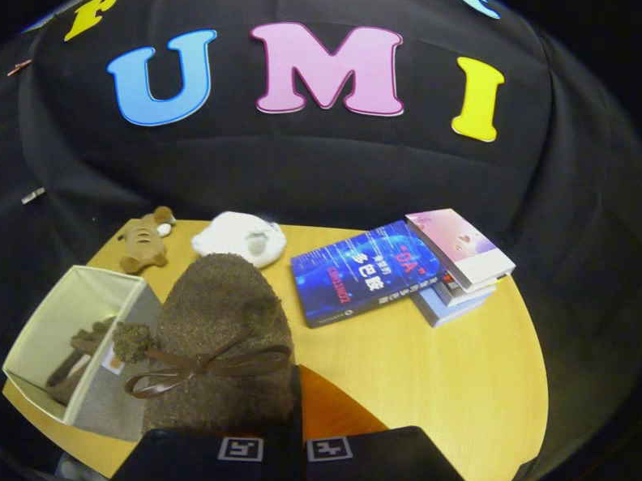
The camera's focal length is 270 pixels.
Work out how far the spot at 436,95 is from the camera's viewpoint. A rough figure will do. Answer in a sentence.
The spot at 436,95 lies at roughly 54 cm from the camera.

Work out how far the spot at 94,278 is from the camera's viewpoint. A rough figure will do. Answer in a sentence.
The spot at 94,278 lies at roughly 34 cm from the camera.

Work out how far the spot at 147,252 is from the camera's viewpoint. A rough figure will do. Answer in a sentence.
The spot at 147,252 lies at roughly 54 cm from the camera.

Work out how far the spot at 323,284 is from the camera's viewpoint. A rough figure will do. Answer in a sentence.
The spot at 323,284 lies at roughly 48 cm from the camera.

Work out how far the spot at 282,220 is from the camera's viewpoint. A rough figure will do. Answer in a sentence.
The spot at 282,220 lies at roughly 81 cm from the camera.

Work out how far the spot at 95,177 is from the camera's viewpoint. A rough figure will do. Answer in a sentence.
The spot at 95,177 lies at roughly 68 cm from the camera.

